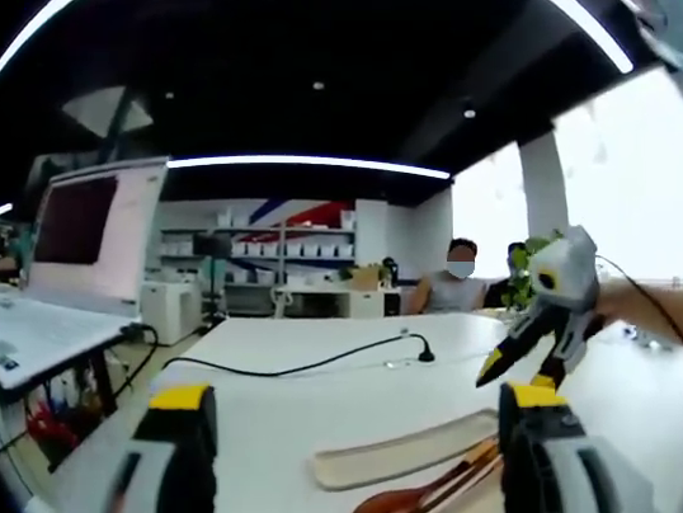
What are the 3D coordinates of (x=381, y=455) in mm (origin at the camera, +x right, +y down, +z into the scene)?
(37, 201, 212)

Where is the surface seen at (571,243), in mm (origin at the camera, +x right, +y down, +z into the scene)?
(230, -18, 192)

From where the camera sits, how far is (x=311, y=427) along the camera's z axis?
0.27m

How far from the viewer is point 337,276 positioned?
11.271 ft

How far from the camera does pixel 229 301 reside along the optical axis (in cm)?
466.4

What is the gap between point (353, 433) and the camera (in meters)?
0.26

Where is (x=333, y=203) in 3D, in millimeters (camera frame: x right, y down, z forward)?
(-173, -1072, 5341)

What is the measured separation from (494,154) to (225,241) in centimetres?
405.4

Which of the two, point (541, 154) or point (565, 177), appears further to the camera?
point (541, 154)

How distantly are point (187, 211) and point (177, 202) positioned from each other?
350 mm

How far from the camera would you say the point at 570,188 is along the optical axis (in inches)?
74.98

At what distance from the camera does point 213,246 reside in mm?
3490

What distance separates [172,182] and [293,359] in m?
5.57

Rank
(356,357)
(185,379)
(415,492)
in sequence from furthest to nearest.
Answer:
1. (356,357)
2. (185,379)
3. (415,492)

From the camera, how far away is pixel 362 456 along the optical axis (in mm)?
211

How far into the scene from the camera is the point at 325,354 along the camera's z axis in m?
0.58

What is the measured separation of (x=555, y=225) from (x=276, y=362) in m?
2.94

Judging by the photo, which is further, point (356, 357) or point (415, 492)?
point (356, 357)

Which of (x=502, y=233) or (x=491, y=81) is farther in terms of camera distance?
(x=502, y=233)

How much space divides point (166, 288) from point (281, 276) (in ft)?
8.29

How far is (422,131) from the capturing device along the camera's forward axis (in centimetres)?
313.0

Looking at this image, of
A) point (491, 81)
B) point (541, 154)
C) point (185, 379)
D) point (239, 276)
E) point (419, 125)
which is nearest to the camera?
point (185, 379)

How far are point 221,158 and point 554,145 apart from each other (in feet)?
14.45
